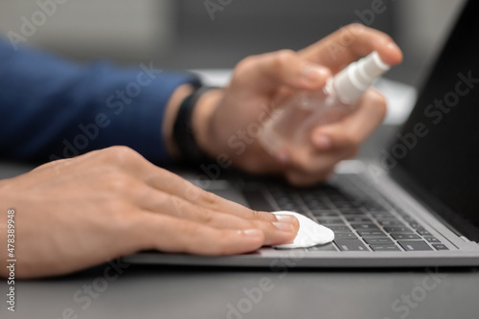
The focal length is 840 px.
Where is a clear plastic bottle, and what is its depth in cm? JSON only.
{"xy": [320, 105], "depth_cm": 65.0}
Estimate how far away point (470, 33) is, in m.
0.63
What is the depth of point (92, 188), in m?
0.47
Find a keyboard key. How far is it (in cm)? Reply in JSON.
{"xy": [414, 245], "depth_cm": 49.5}
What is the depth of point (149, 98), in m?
0.75
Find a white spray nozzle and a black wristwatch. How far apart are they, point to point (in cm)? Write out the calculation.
White spray nozzle: pixel (358, 77), depth ≈ 60.0 cm
Black wristwatch: pixel (187, 127), depth ≈ 73.8 cm
Difference across the image ≈ 13.5 cm
Depth difference = 73.8 − 60.0 = 13.8 cm
Distance = √(difference across the image² + depth difference²) = √(13.5² + 13.8²) = 19.3 cm
